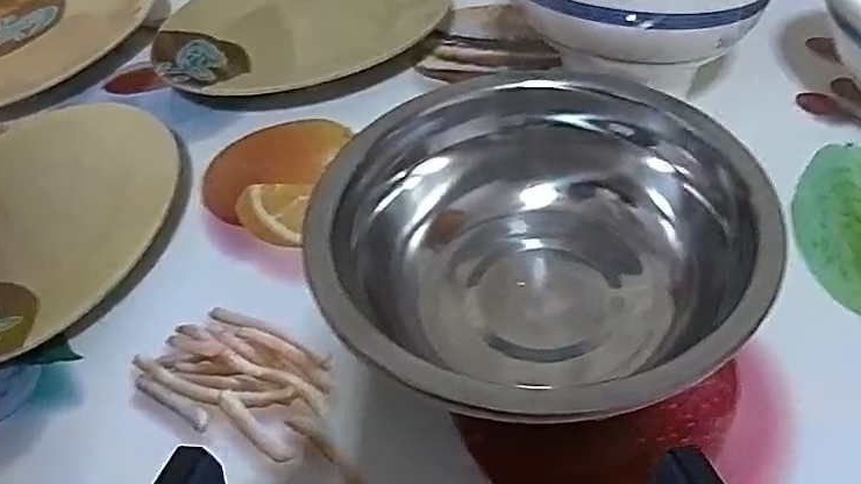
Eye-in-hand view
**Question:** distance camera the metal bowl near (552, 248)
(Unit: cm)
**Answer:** 21.8

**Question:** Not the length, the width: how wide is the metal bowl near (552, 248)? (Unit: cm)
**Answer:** 12.7

